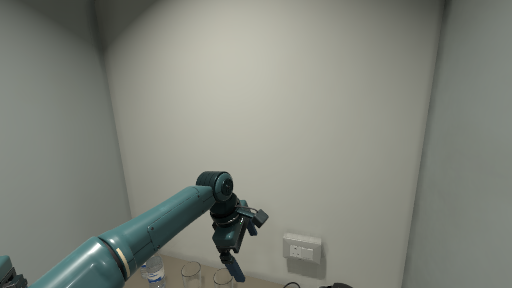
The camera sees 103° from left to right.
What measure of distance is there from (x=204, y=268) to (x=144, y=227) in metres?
0.868

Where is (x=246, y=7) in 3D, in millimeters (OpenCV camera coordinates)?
(-33, -476, 709)

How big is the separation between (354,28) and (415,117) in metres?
0.332

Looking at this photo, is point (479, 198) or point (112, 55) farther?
point (112, 55)

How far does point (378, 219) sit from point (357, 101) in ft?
1.395

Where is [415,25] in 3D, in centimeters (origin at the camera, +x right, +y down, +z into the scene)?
(45.5, -33.8, 58.1)

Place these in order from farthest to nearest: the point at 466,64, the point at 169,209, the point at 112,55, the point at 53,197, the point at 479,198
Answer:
1. the point at 112,55
2. the point at 53,197
3. the point at 466,64
4. the point at 479,198
5. the point at 169,209

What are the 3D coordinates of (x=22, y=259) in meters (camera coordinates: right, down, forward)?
(-0.816, 0.403, 0.711)

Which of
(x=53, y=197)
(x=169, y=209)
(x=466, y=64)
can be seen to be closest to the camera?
(x=169, y=209)

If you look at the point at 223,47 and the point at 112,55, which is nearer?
the point at 223,47

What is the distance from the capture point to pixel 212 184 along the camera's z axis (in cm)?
38.5

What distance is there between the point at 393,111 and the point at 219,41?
64.8cm

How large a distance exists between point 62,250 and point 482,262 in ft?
4.284

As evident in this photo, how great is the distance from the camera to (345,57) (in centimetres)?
65.0

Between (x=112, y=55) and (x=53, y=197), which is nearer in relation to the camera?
(x=53, y=197)

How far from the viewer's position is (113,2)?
2.846 feet

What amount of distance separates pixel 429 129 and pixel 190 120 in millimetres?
842

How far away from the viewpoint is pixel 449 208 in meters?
0.494

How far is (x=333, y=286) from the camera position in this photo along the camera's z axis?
630 mm

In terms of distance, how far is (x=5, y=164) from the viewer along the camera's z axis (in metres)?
0.663

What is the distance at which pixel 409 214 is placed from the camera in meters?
0.691

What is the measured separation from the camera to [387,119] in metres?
0.651

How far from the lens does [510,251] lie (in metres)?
0.335
